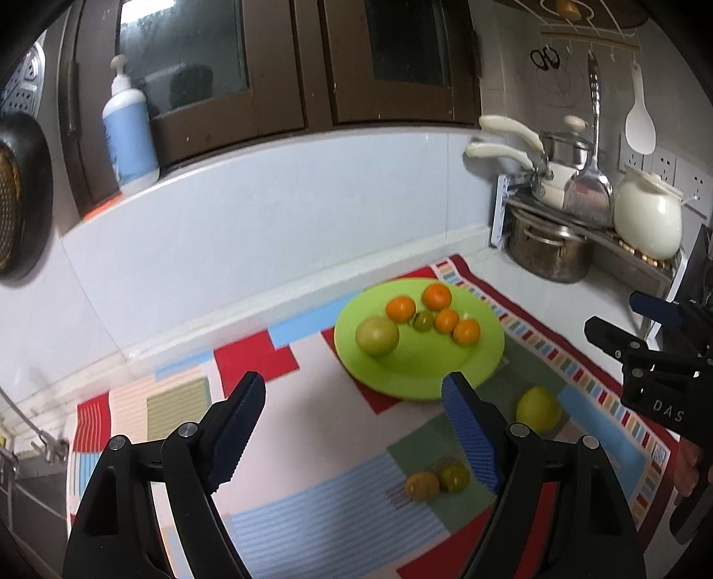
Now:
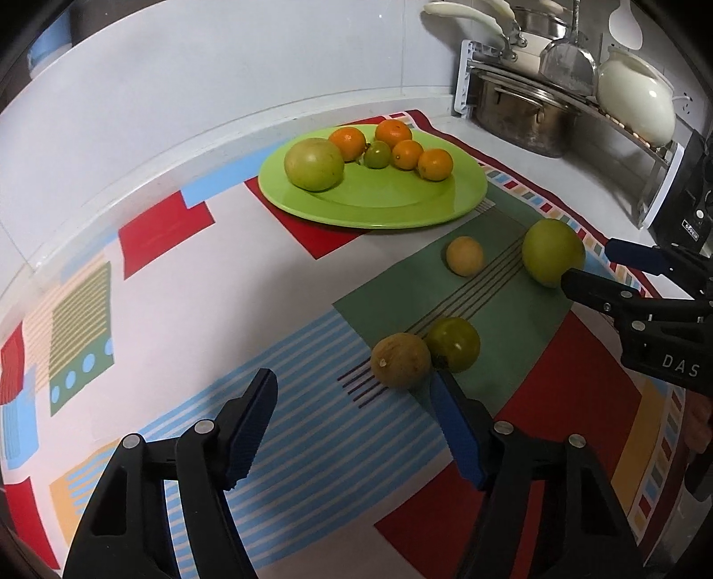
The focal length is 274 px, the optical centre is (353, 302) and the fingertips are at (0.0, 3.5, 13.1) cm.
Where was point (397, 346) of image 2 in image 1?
[421, 480]
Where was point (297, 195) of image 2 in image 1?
[363, 359]
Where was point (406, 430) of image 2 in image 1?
[421, 521]
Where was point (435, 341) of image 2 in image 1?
[443, 477]
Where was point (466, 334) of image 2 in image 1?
[461, 475]
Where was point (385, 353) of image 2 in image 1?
[414, 483]
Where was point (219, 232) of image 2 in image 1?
[302, 379]
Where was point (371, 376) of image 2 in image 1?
[405, 492]
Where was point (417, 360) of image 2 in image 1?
[430, 488]
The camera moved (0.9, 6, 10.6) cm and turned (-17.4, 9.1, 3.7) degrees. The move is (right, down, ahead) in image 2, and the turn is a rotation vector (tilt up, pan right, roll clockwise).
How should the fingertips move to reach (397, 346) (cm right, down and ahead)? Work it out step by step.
In image 1: (421, 480)
Lens distortion: too large to triangulate
Depth ≈ 12.2 cm
Right of the camera = (x - centre x) × depth / focal length = (397 - 353) × 12.2 / 274 = 2.0 cm
Down from the camera = (y - centre y) × depth / focal length = (346 - 302) × 12.2 / 274 = 2.0 cm
From the fingertips = (right, down, depth) - fingertips = (2.0, 2.0, 12.2) - (0.0, 3.5, 13.1) = (2.0, -1.5, -0.9) cm
If I closed now, would that point be between the fingertips? maybe
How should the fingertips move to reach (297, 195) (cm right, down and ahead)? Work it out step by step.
In image 1: (363, 359)
Lens distortion: too large to triangulate
Depth ≈ 20.8 cm
Right of the camera ≈ -4.6 cm
Down from the camera ≈ -8.7 cm
From the fingertips = (right, down, depth) - fingertips = (-4.6, -8.7, 20.8) - (0.0, 3.5, 13.1) = (-4.6, -12.2, 7.7) cm
If I closed now, would that point be between the fingertips? no
